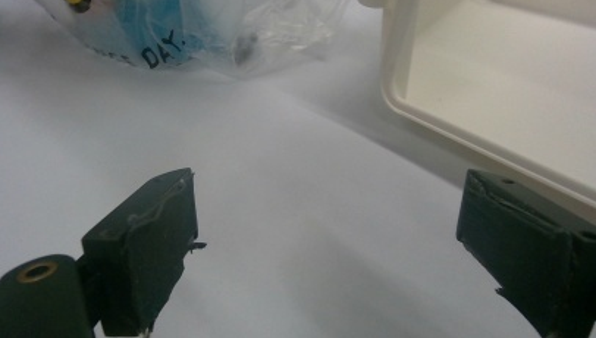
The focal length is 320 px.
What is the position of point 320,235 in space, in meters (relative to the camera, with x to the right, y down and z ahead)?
(0.011, 0.031, 0.148)

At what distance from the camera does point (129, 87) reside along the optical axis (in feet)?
0.72

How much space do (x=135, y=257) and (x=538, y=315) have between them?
0.09m

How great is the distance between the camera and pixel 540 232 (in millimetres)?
66

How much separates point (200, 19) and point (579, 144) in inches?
9.53

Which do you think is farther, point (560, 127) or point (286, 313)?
point (560, 127)

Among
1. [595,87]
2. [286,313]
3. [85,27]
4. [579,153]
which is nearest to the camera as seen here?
[286,313]

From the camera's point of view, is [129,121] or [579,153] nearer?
[579,153]

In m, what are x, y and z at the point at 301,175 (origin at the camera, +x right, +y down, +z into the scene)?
(0.002, 0.003, 0.170)

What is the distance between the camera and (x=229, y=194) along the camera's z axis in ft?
0.54

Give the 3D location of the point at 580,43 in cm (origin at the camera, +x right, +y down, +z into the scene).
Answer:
(20.3, -9.0, 22.7)

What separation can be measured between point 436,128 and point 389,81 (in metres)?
0.04

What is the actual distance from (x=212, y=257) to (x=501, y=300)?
0.12 meters

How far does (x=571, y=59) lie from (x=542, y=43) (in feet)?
0.07

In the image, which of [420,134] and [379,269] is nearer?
[379,269]

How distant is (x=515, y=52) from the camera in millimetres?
224

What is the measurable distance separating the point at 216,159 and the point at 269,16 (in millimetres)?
143

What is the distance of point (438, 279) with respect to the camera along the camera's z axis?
0.439ft

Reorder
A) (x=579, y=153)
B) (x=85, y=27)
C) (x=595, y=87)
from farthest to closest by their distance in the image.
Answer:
(x=85, y=27) > (x=595, y=87) > (x=579, y=153)

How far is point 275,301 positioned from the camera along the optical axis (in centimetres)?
13.1

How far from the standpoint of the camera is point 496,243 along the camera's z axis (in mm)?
78

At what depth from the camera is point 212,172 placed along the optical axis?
0.568ft

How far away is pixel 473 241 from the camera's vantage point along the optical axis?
0.09 m
